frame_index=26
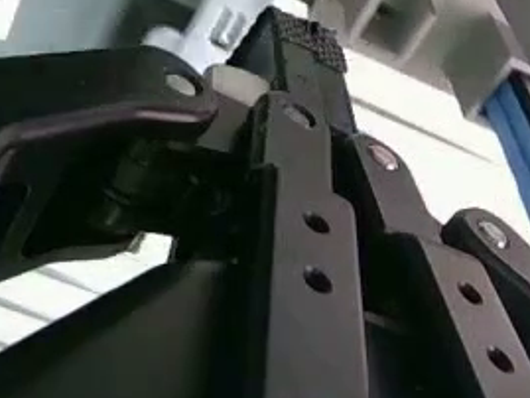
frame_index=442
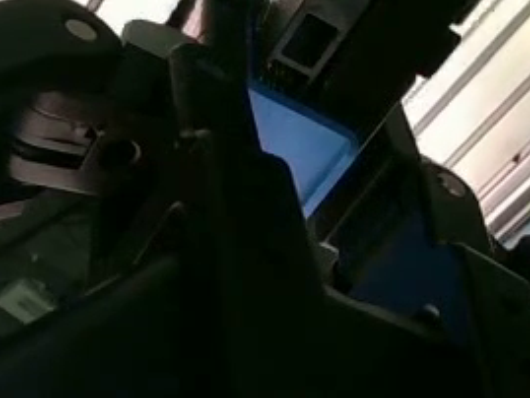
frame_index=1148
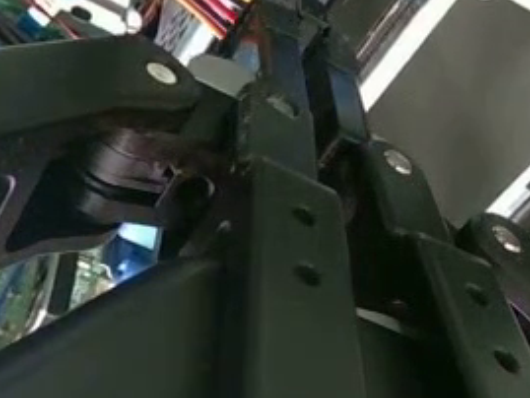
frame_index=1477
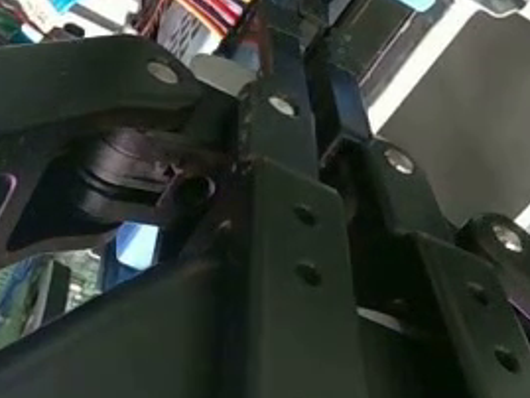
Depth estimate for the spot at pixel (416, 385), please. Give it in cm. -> 9.1 cm
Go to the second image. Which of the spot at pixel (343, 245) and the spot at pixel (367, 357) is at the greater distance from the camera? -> The spot at pixel (343, 245)
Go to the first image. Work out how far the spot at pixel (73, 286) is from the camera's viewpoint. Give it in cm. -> 50.0 cm
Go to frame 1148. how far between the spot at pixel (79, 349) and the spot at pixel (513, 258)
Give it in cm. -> 7.4 cm
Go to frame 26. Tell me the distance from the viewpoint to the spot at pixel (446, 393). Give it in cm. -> 8.9 cm
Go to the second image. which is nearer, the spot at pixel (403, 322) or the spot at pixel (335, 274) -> The spot at pixel (403, 322)
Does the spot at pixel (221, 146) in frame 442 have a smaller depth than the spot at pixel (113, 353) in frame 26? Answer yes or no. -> No
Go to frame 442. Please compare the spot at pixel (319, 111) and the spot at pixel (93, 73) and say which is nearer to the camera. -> The spot at pixel (93, 73)
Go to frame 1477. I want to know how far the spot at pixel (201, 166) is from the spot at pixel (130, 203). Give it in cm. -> 1.2 cm
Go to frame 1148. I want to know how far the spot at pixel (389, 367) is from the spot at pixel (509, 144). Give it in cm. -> 12.8 cm
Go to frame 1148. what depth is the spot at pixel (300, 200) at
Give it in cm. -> 9.8 cm
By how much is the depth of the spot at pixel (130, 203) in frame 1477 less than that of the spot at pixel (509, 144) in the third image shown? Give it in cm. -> 9.1 cm
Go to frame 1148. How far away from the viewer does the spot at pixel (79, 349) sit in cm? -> 7.4 cm
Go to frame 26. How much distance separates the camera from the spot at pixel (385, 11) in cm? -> 34.9 cm
